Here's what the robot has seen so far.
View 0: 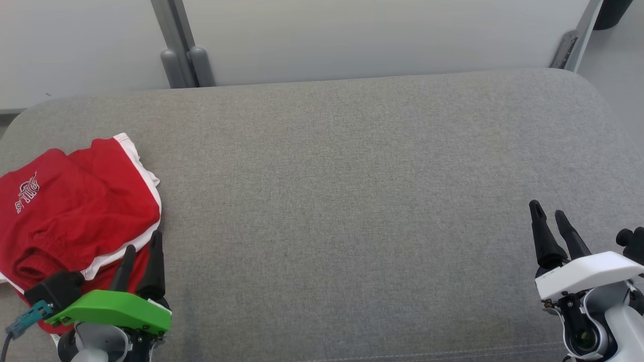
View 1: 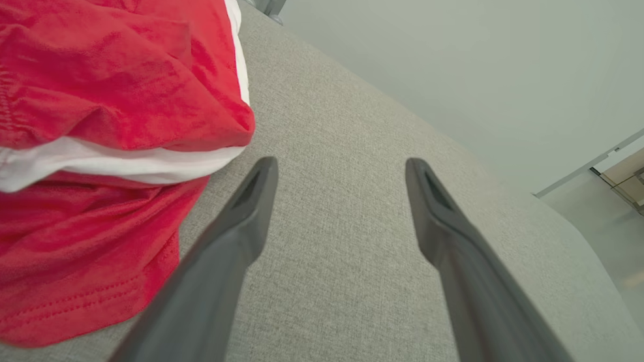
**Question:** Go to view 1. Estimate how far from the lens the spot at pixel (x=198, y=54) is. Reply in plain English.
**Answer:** The spot at pixel (x=198, y=54) is at a depth of 19cm.

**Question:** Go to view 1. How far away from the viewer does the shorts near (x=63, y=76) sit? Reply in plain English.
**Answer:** The shorts near (x=63, y=76) is at a depth of 12cm.

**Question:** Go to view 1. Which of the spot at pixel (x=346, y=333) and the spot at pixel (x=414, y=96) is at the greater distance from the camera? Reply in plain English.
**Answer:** Between the spot at pixel (x=346, y=333) and the spot at pixel (x=414, y=96), the one lying at greater depth is the spot at pixel (x=414, y=96).

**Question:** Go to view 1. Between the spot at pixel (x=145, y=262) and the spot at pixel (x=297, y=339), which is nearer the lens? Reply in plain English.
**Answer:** Between the spot at pixel (x=297, y=339) and the spot at pixel (x=145, y=262), the one that comes first in depth is the spot at pixel (x=145, y=262).

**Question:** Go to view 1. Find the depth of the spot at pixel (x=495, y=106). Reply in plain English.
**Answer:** Measured from the camera, the spot at pixel (x=495, y=106) is 75cm away.

